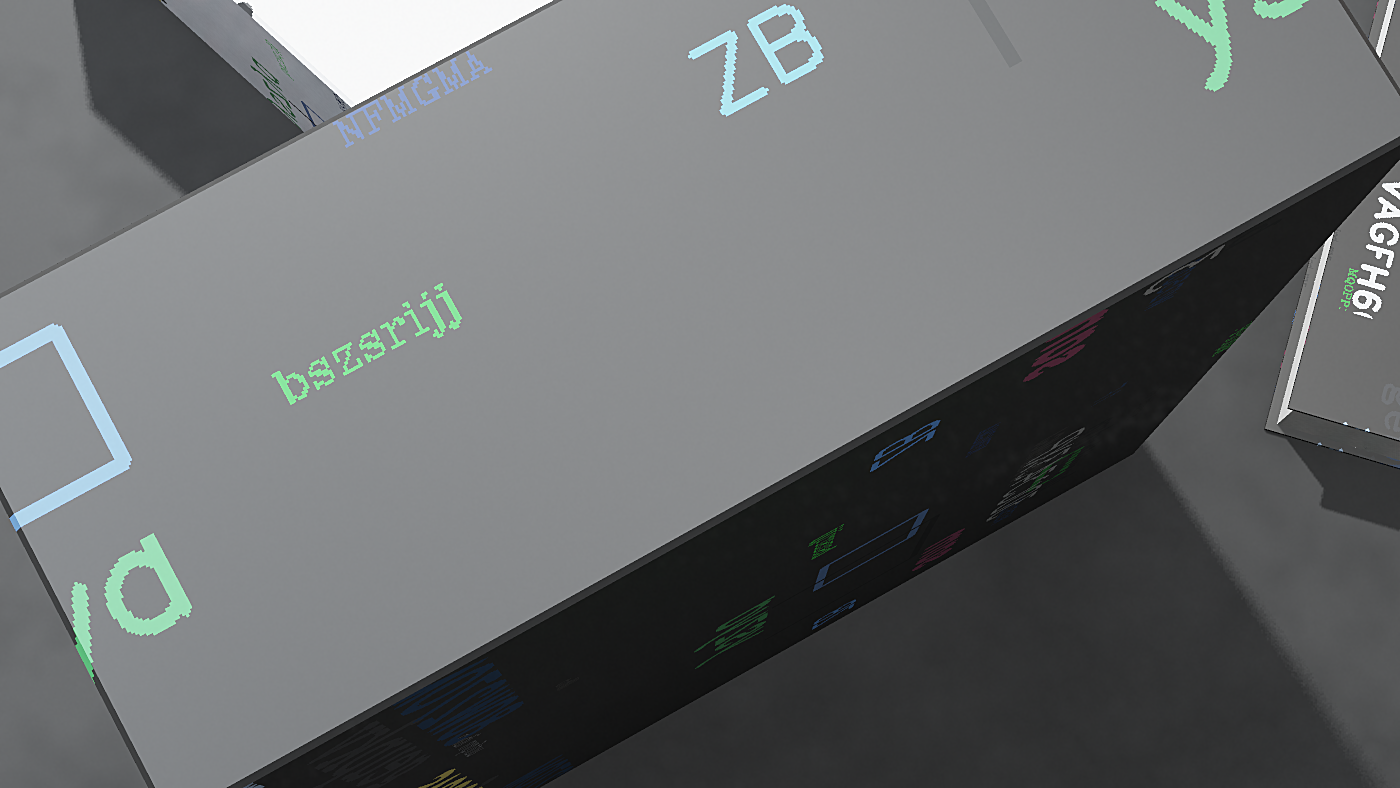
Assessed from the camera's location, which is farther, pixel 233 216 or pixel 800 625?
pixel 800 625

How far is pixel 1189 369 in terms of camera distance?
1.371ft

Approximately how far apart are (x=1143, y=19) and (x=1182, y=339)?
76 millimetres

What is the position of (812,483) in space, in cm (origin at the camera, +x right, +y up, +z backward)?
(1.3, -1.0, -30.7)

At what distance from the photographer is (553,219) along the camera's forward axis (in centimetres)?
30.3

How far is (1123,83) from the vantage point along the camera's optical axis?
0.31 meters

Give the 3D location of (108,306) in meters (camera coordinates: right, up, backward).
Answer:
(-0.067, 0.010, -0.301)

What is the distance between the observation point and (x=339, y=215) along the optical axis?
0.30 meters

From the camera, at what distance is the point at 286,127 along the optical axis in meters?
0.53

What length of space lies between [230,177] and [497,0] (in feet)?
0.52

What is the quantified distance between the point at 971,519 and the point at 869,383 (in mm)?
164

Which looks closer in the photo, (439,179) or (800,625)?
(439,179)

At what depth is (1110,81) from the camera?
306mm

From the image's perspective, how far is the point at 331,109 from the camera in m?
0.47

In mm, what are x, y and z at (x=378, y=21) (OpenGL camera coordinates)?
(-55, 63, -454)

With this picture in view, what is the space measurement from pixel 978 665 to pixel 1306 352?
0.09 m

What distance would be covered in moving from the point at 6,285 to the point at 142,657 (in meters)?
0.24

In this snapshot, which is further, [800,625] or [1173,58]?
[800,625]

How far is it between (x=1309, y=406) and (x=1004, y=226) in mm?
207

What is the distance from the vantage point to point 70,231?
0.52 meters

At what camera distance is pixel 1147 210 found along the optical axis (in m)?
0.30
